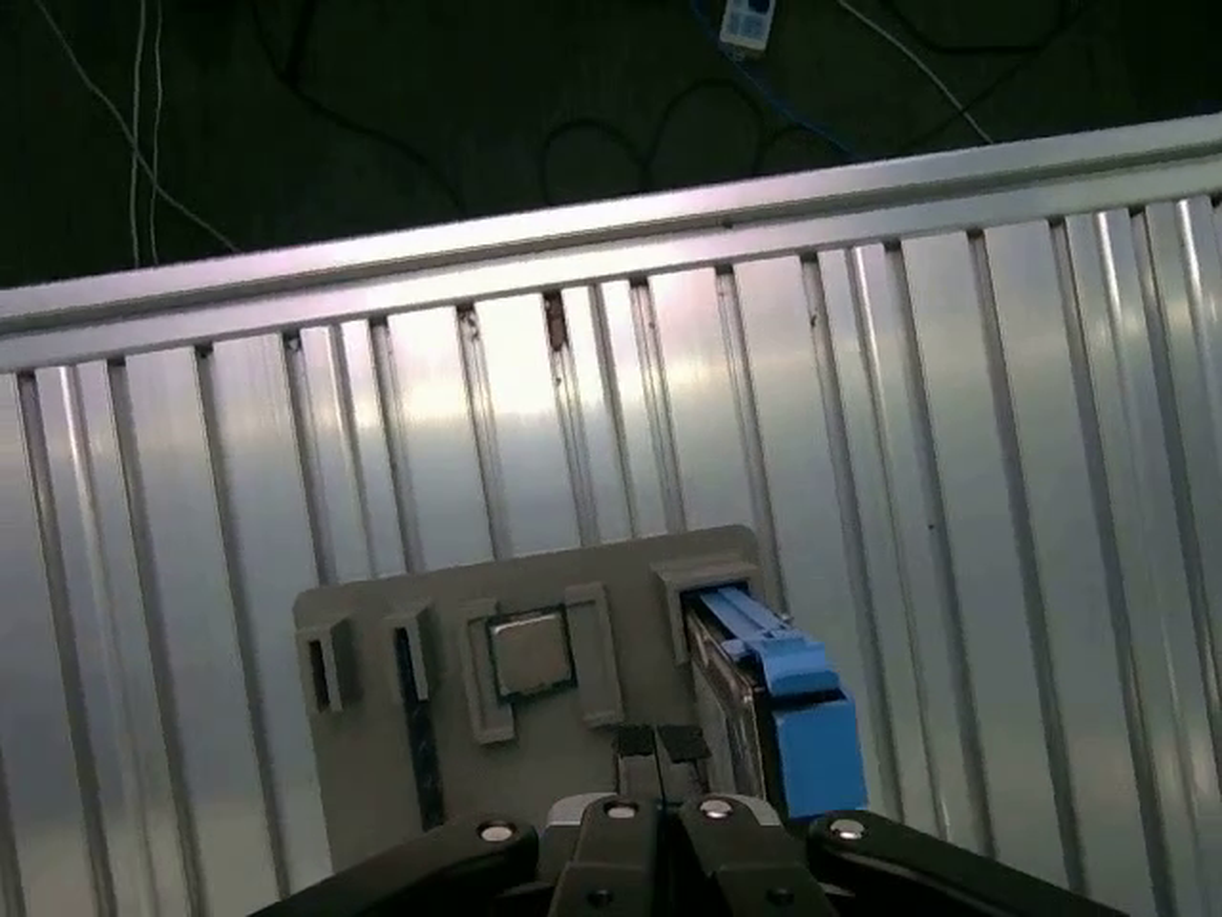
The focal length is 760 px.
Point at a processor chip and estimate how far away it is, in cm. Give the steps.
Pixel: (531, 656)
Edge pixels: (525, 616), (537, 695)
Apparent size = sqrt((537 - 525)^2 + (695 - 616)^2) = 80 px
Real size: about 3.5 cm
Depth = focal length * real size / apparent size = 760 * 3.5 / 80 = 33.2 cm
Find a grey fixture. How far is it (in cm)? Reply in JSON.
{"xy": [365, 805], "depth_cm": 33.2}
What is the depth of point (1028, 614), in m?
0.352
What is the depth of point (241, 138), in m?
1.178
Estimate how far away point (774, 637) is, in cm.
20.6
